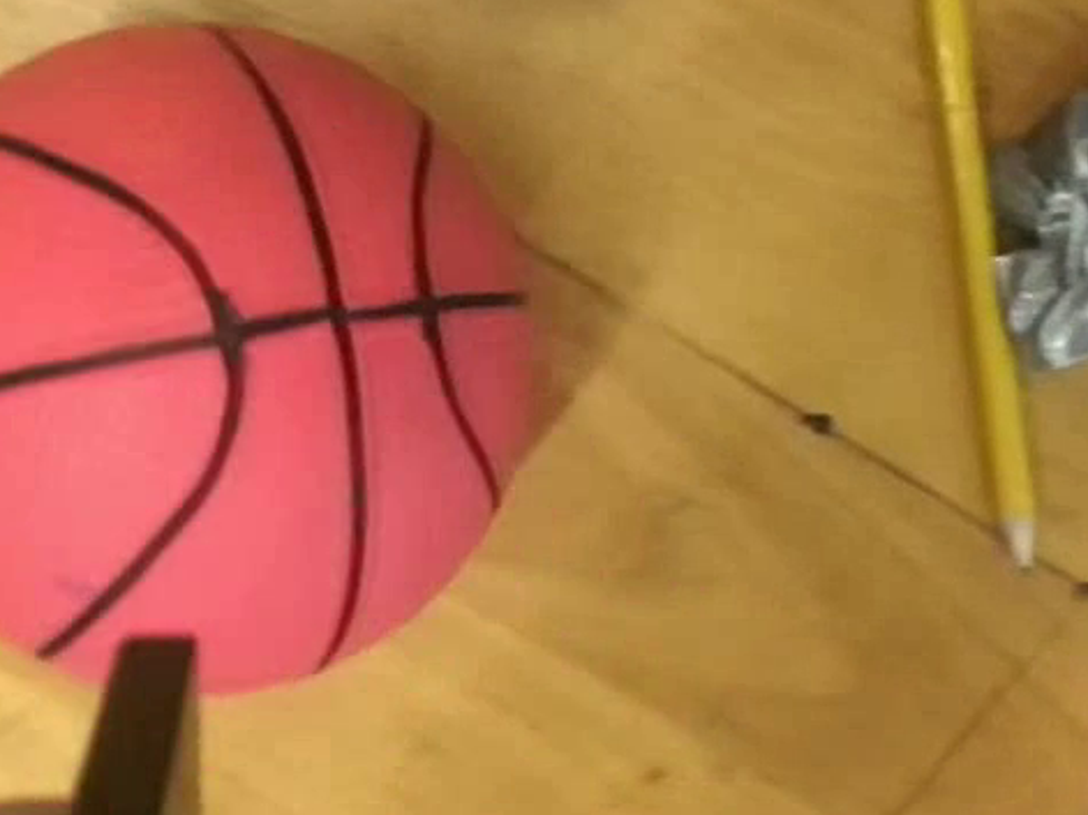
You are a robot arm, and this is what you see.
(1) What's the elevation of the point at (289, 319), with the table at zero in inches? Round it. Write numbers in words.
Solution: Four inches.
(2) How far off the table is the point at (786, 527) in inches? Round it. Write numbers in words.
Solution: Zero inches.
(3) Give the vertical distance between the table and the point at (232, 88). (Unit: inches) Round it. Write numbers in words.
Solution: Three inches.
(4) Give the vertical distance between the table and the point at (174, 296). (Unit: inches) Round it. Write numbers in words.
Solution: Four inches.
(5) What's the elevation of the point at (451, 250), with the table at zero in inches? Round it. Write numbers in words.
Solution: Three inches.
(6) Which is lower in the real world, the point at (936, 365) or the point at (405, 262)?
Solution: The point at (936, 365).
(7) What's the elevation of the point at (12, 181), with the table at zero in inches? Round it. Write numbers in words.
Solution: Four inches.
